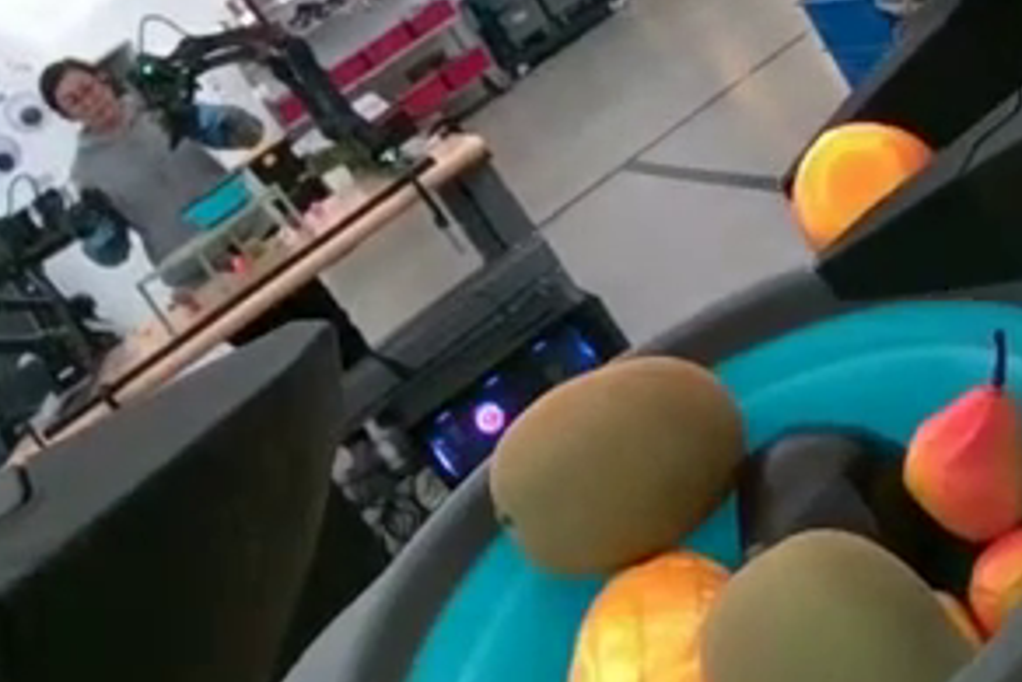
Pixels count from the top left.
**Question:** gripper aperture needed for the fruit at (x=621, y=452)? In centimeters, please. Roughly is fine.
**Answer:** 5 cm or so.

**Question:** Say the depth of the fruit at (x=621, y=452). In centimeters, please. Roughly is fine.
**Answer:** Around 29 cm.

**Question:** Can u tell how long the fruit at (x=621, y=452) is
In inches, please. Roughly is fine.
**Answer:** That's around 3 in.

